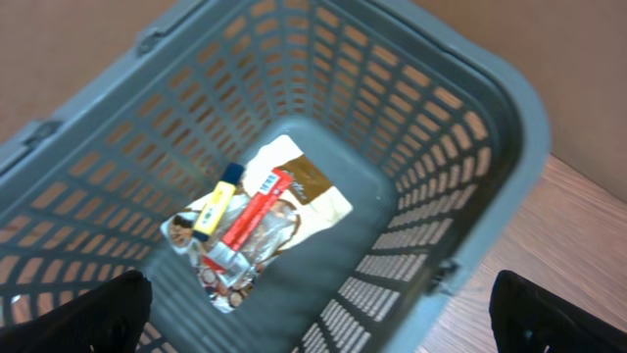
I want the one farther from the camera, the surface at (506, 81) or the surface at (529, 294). The surface at (506, 81).
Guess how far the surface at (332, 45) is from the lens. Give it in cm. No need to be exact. 34 centimetres.
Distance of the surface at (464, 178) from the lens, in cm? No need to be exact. 29 centimetres.
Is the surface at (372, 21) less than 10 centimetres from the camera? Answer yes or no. No.
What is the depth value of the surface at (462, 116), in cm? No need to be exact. 28 centimetres.
